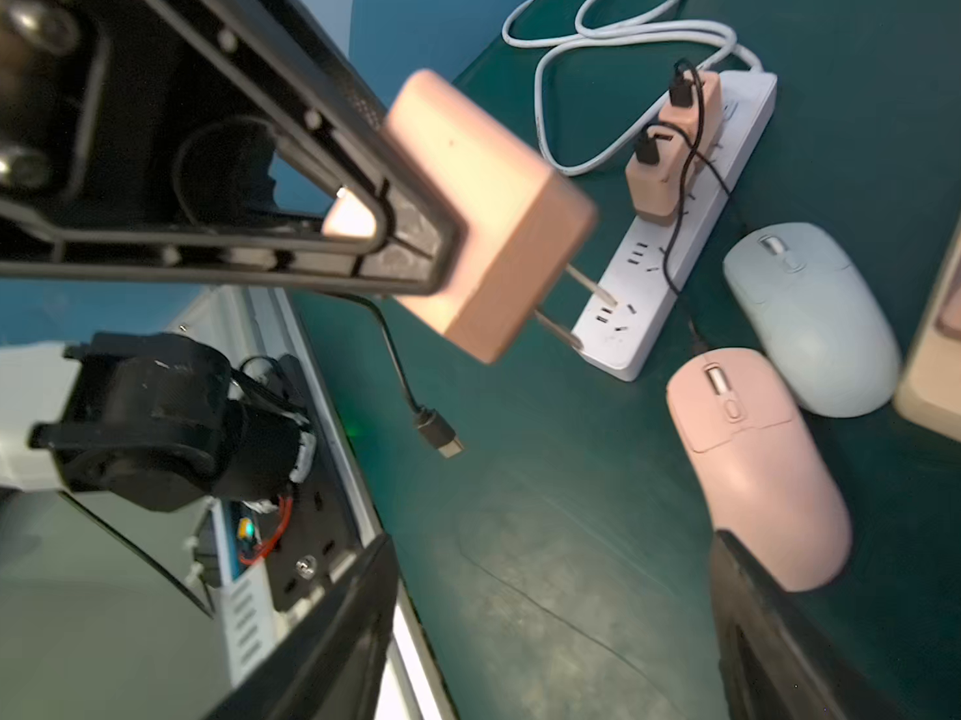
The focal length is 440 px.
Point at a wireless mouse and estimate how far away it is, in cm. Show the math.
Position in the image: (796, 282)
Edges: (766, 228), (868, 412)
Apparent size = sqrt((868 - 766)**2 + (412 - 228)**2) = 210 px
Actual size ~ 10.9 cm
Depth = focal length * actual size / apparent size = 440 * 10.9 / 210 = 22.8 cm
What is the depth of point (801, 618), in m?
0.067
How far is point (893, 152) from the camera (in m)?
0.284
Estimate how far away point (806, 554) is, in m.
0.196
